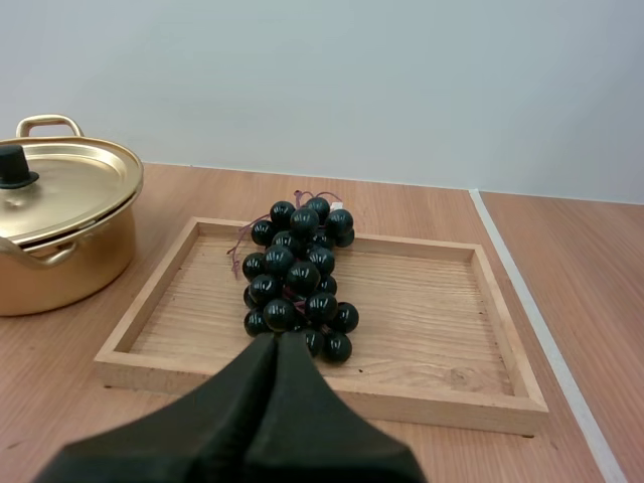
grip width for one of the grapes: 2 centimetres
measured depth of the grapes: 25 centimetres
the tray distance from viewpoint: 22 centimetres
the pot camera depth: 26 centimetres
